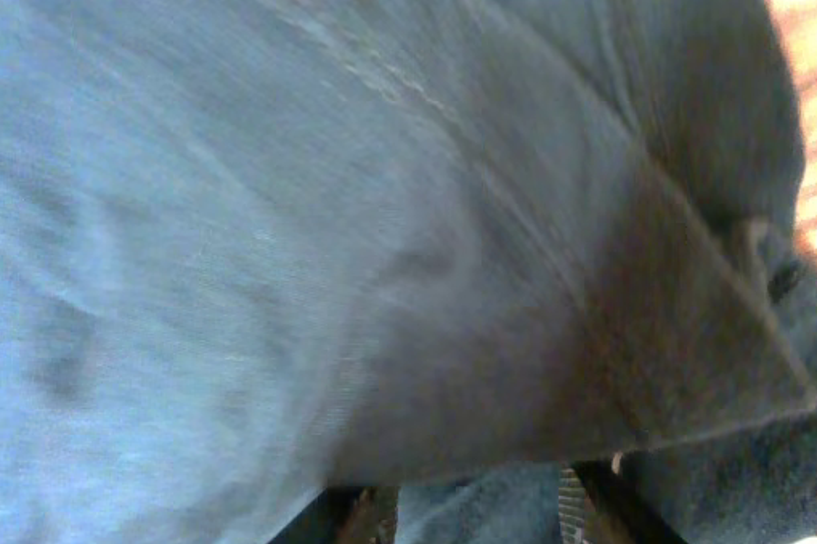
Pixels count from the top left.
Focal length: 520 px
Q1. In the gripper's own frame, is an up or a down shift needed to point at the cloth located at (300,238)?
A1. It's up in the gripper's frame.

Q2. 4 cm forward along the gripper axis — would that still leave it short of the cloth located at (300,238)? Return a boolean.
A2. False

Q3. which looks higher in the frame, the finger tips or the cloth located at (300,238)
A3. The cloth located at (300,238) is higher in the frame.

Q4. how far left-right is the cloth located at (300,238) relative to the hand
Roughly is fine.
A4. My estimate is 3 cm left.

